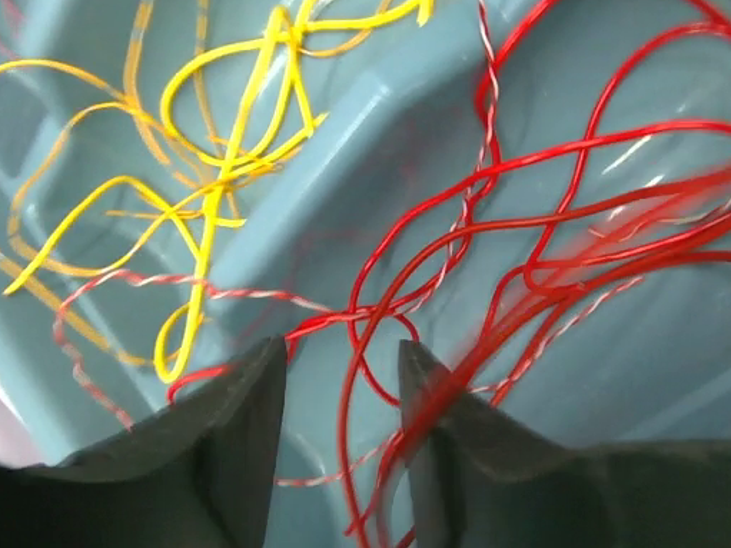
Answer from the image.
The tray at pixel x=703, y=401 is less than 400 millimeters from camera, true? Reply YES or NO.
YES
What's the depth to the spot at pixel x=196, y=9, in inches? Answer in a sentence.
The depth of the spot at pixel x=196, y=9 is 9.5 inches.
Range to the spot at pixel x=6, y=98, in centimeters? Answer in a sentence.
The estimated depth of the spot at pixel x=6, y=98 from the camera is 30.1 centimeters.
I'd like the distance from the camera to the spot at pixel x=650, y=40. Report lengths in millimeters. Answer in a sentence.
Looking through the camera, the spot at pixel x=650, y=40 is about 175 millimeters away.
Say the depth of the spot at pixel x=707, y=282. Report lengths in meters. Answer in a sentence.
The spot at pixel x=707, y=282 is at a depth of 0.179 meters.
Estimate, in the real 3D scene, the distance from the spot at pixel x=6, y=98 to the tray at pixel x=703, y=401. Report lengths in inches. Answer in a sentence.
distance from the spot at pixel x=6, y=98 to the tray at pixel x=703, y=401 is roughly 14.0 inches
